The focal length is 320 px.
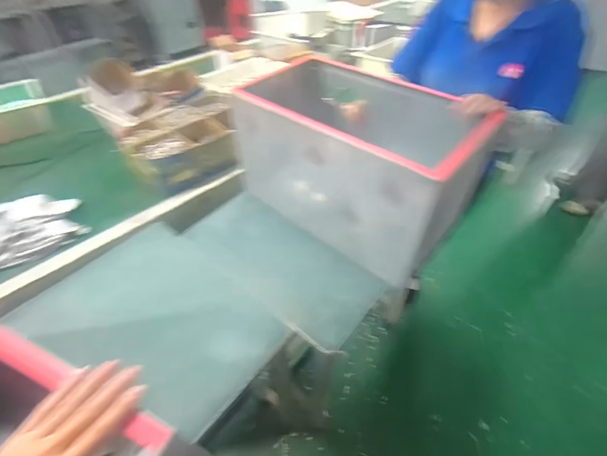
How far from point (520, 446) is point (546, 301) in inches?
35.17

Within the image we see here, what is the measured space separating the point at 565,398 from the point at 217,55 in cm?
202.6

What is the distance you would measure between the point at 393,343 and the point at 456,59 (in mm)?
1085

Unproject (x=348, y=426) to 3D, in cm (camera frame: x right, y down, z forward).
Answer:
(17.0, 75.1, 119.1)

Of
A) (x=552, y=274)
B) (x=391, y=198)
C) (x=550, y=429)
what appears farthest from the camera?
(x=552, y=274)

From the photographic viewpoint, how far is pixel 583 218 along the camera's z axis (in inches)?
74.48

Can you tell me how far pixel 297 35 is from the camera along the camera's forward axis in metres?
1.65

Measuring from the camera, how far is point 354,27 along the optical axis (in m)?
1.71

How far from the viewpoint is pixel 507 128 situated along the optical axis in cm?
69.6

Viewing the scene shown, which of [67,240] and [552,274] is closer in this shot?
[67,240]

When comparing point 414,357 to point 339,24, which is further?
point 339,24

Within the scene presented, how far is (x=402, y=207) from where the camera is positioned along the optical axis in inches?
21.90

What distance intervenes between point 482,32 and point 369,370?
1.22 m

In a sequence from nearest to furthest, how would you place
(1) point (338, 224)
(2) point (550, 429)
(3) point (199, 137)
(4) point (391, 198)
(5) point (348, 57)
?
(4) point (391, 198), (1) point (338, 224), (3) point (199, 137), (2) point (550, 429), (5) point (348, 57)

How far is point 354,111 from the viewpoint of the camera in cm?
88.5

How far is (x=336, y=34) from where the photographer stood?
1775 millimetres

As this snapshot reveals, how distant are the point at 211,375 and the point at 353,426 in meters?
0.70

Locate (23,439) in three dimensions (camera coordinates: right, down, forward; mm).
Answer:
(-221, 167, 249)

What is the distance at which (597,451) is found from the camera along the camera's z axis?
3.515ft

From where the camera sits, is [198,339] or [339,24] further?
[339,24]

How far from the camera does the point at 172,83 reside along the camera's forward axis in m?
1.15

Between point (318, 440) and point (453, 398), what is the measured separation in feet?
1.77

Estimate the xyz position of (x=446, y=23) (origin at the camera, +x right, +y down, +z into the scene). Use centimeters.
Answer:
(37.1, -53.0, 81.9)
